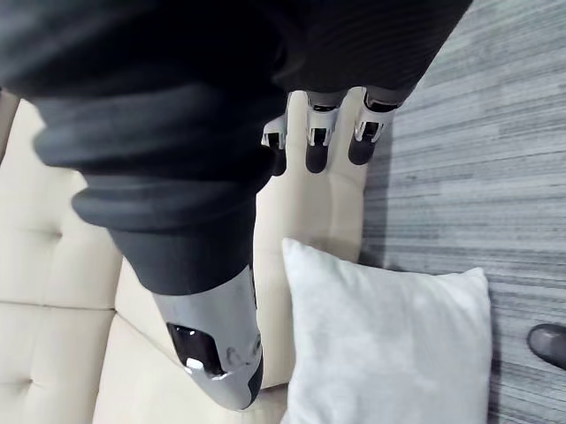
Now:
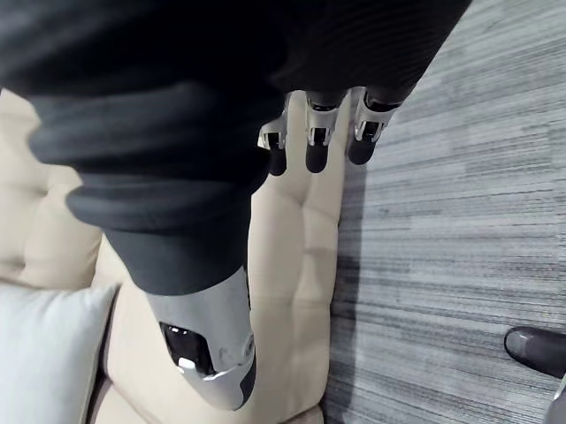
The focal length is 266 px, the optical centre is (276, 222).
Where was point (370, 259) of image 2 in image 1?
[397, 226]
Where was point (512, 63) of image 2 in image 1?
[546, 20]
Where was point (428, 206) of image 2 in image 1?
[459, 170]
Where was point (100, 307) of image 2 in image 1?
hidden
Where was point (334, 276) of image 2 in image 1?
[359, 245]
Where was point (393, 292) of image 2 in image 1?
[421, 258]
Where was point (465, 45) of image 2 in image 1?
[496, 3]
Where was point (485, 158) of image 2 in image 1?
[520, 118]
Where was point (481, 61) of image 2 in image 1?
[514, 19]
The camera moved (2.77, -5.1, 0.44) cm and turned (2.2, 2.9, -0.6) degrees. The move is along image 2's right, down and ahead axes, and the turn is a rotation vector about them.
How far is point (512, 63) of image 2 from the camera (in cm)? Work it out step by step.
Same point in image 1: (546, 20)
Lens distortion: too large to triangulate
Depth ≈ 58.2 cm
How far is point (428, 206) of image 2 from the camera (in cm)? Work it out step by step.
Same point in image 1: (459, 170)
Lens distortion: small
Without the rotation = (459, 170) rotated by (-2.2, -2.9, 0.6) degrees = (439, 184)
Disparity in y = 184 - 206 = -22 px
Pixels from centre = 184 - 222 = -38 px
Depth = (focal length · move down - pixels from centre · move ahead) / disparity = (266 · (-5.1) - (-38) · 0.44) / (-22) = (-1356.6 - (-16.72)) / (-22) = -1339.88 / (-22) = 60.9 cm
